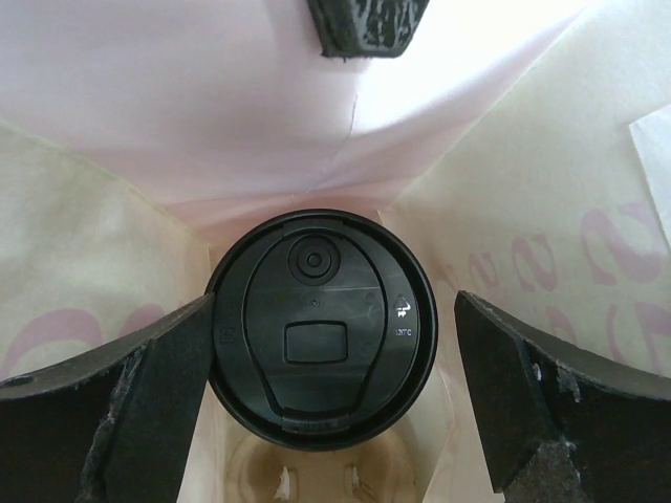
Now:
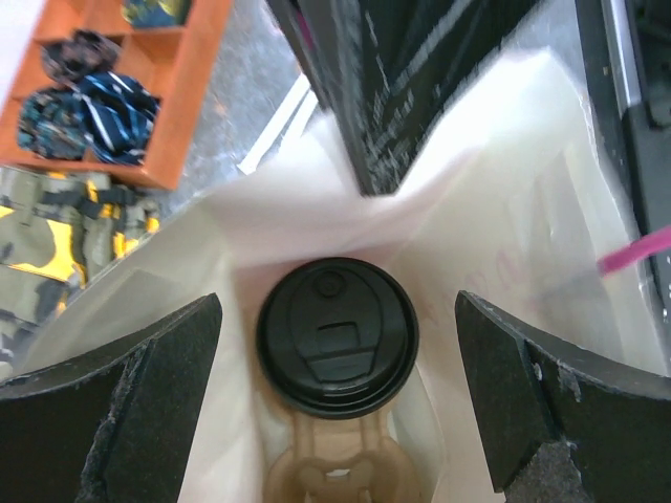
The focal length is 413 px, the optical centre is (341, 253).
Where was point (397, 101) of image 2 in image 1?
moved
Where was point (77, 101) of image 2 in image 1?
out of view
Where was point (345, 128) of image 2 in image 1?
moved
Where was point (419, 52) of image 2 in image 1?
moved
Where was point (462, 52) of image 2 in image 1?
moved
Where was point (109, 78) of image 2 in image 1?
out of view
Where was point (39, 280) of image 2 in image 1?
out of view
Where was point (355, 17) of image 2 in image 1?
moved
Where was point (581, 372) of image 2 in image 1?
on the gripper
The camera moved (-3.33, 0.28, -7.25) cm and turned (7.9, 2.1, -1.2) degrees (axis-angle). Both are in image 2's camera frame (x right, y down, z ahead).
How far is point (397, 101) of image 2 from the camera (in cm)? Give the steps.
In image 1: it moved, so can't triangulate
Depth ≈ 10.0 cm
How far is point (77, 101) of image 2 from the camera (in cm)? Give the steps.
In image 1: out of view, so can't triangulate
Depth ≈ 42.1 cm
